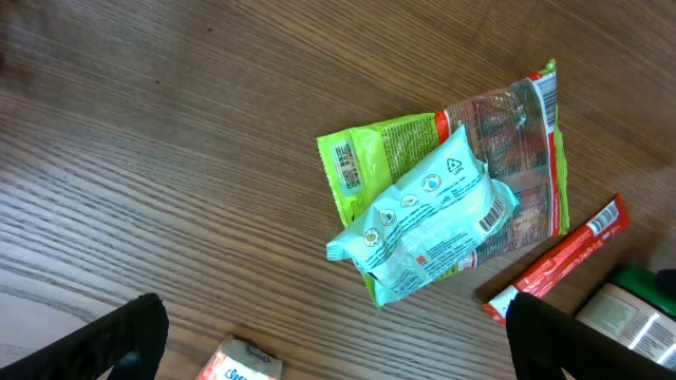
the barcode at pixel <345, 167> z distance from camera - 238 mm
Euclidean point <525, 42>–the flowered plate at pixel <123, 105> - no flowered plate in view
